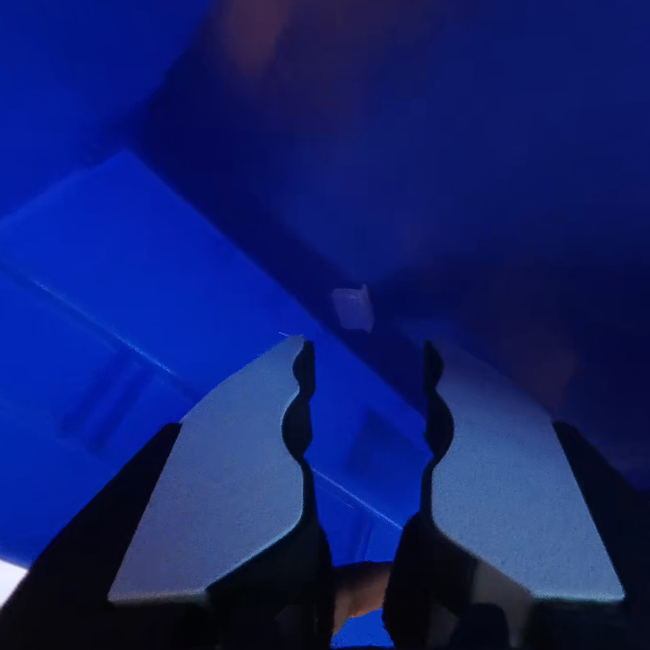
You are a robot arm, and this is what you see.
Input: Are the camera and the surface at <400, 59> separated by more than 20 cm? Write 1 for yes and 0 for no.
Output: 0
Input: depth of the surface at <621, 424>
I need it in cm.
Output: 15.5 cm or so.
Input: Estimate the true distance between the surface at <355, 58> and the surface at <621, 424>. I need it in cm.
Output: 14.9 cm
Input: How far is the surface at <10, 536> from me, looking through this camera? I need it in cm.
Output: I'd say 9.5 cm.
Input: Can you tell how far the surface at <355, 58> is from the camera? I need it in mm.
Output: It's roughly 106 mm from the lens.
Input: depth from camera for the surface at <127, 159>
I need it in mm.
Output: Its depth is about 138 mm.
